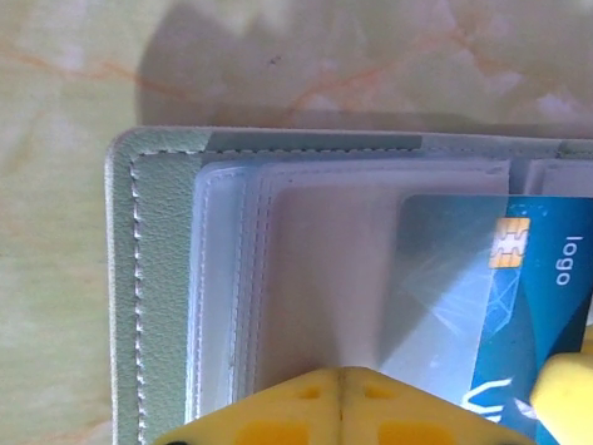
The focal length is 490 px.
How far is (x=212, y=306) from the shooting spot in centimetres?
8.0

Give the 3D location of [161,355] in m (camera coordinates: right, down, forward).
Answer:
(-0.021, 0.021, 0.081)

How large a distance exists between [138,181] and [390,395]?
0.165ft

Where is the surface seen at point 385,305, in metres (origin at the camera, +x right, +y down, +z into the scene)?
(0.017, 0.016, 0.095)

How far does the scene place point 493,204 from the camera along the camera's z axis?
9.6cm

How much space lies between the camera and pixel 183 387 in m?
0.084

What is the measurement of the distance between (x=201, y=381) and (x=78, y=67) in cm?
5.2

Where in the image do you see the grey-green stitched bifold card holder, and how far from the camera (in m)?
(129,285), 0.075 m

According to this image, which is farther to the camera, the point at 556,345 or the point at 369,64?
the point at 556,345

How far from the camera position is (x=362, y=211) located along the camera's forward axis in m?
0.086

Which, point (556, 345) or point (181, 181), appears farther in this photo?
point (556, 345)

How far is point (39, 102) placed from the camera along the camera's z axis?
0.223ft

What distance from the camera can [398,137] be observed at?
93 mm

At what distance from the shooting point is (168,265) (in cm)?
7.6

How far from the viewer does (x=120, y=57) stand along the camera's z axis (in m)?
0.071

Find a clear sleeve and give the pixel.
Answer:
(324,272)

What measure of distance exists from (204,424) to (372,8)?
0.240 feet

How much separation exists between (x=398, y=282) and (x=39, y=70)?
0.068 meters

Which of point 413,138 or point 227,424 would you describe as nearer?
point 227,424
